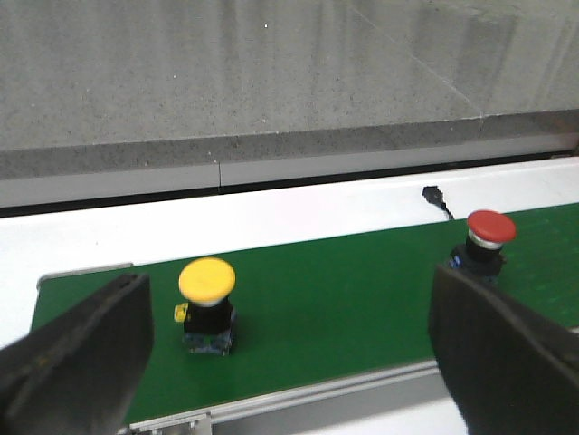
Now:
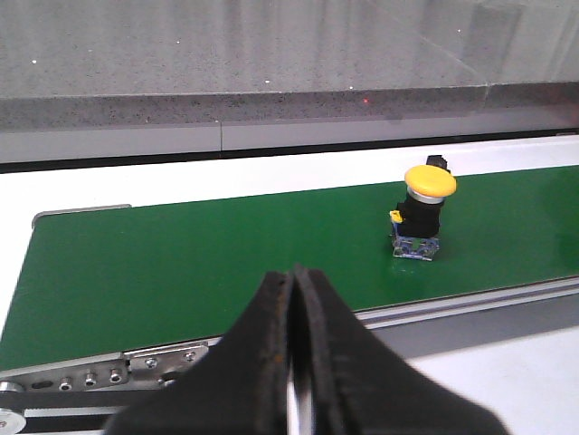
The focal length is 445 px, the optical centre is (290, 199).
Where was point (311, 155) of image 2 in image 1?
[309, 188]
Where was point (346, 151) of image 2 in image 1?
[343, 183]
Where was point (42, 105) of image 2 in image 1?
[43, 155]
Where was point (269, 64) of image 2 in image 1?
[265, 99]
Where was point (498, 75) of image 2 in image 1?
[492, 104]
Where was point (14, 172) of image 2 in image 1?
[17, 218]
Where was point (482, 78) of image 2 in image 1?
[476, 108]
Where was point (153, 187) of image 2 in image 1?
[154, 229]
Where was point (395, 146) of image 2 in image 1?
[392, 175]
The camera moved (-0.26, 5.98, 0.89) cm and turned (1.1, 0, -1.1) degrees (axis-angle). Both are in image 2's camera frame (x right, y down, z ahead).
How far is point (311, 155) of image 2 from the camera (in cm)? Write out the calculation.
In image 1: (309, 188)
Lens distortion: small
With the camera's turn undone = (309, 188) rotated by (-1.1, 0, 1.1) degrees = (309, 197)
Parallax in y = 197 - 155 = 42 px
Pixels from centre = 197 - 199 = -2 px
Depth = (focal length · move down - pixels from centre · move ahead) / parallax = (445 · 5.98 - (-2) · 0.89) / 42 = (2661.1 - (-1.78)) / 42 = 2662.88 / 42 = 63.4 cm
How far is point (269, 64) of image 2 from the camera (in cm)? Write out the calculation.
In image 1: (265, 99)
Lens distortion: small
With the camera's turn undone = (265, 99) rotated by (-1.1, 0, 1.1) degrees = (267, 107)
Parallax in y = 107 - 64 = 43 px
Pixels from centre = 107 - 199 = -92 px
Depth = (focal length · move down - pixels from centre · move ahead) / parallax = (445 · 5.98 - (-92) · 0.89) / 43 = (2661.1 - (-81.88)) / 43 = 2742.98 / 43 = 63.8 cm
